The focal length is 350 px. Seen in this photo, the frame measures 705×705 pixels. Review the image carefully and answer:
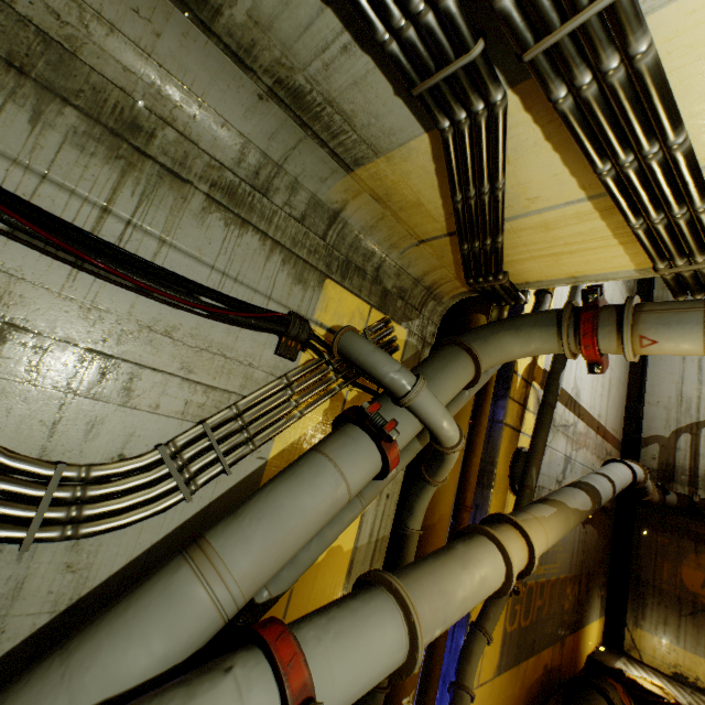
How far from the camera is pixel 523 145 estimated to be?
2273mm

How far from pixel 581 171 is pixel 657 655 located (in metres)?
14.6

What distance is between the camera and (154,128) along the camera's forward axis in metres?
2.33

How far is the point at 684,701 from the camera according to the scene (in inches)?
340

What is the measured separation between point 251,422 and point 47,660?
5.14ft

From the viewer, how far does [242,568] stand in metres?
2.03

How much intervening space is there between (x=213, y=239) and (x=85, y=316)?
98 cm

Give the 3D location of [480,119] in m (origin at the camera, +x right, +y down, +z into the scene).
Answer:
(0.75, -1.36, 2.06)

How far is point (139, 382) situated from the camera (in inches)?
90.5

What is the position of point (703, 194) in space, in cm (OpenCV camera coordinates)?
(209, -94, 210)

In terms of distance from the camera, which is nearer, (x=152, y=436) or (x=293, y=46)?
(x=293, y=46)

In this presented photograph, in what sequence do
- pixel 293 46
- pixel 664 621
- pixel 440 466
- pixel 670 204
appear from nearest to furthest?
pixel 293 46 < pixel 670 204 < pixel 440 466 < pixel 664 621

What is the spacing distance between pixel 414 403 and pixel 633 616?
44.6 ft

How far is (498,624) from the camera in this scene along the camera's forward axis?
596cm

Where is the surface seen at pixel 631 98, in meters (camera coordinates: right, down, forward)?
(1.36, -1.24, 1.72)

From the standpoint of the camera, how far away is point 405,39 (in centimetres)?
176

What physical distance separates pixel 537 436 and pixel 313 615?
5182 millimetres

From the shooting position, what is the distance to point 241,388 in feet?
9.12

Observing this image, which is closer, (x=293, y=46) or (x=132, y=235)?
(x=293, y=46)

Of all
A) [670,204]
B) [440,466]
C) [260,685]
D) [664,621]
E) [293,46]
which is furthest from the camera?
[664,621]

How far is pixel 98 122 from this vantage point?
2.13m

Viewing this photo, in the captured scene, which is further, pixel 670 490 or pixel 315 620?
pixel 670 490

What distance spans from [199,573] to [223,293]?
177 cm
